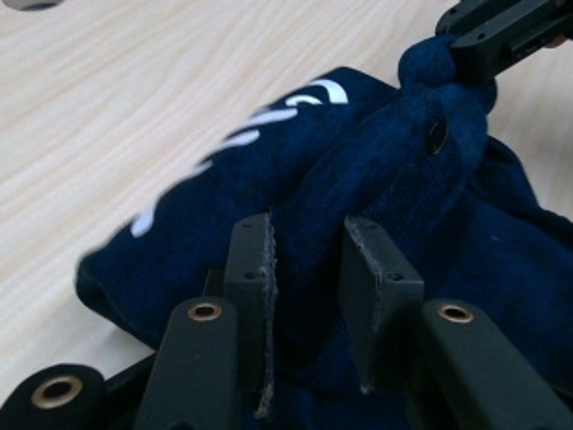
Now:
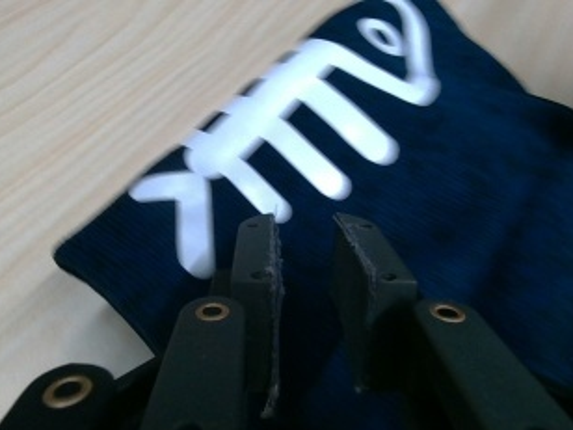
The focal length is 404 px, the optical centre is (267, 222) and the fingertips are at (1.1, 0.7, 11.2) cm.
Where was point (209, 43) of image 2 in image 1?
[222, 107]
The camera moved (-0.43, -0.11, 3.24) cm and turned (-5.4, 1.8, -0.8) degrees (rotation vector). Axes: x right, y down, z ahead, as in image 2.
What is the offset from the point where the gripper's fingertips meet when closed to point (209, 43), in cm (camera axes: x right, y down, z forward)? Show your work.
Match in image 1: (222, 107)
Lens distortion: small
Without the rotation = (222, 107) rotated by (5.4, -1.8, 0.8) degrees = (209, 63)
Parallax in y = 63 − 43 = 20 px
Pixels from centre = 63 − 222 = -159 px
Depth = (focal length × move down − pixels from centre × move ahead) / parallax = (404 × (-0.11) − (-159) × 3.24) / 20 = (-44.44 − (-515.16)) / 20 = 470.72 / 20 = 23.5 cm
Right of the camera = (x − centre x) × depth / focal length = (209 − 267) × 23.5 / 404 = -3.4 cm
Down from the camera = (y − centre y) × depth / focal length = (43 − 222) × 23.5 / 404 = -10.4 cm
From the fingertips = (right, down, depth) − fingertips = (-3.4, -10.4, 23.5) − (1.1, 0.7, 11.2) = (-4.5, -11.1, 12.3) cm
Between the fingers? no
